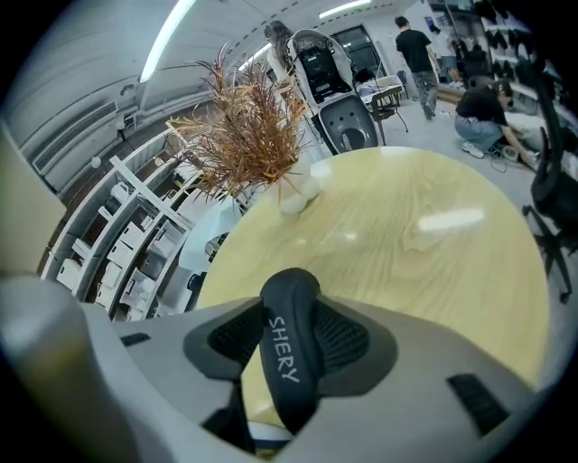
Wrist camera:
Query: For this image, determine the depth of the white vase at (293, 192). I need it in inches. A rough figure will do.
Result: About 9 inches from the camera.
Query: For this image, determine the depth of the surface at (164, 177). I need it in inches. A rough figure will do.
Result: About 61 inches from the camera.
Query: For this image, determine the depth of the case at (289, 317). I need it in inches. A rough figure will do.
Result: About 4 inches from the camera.
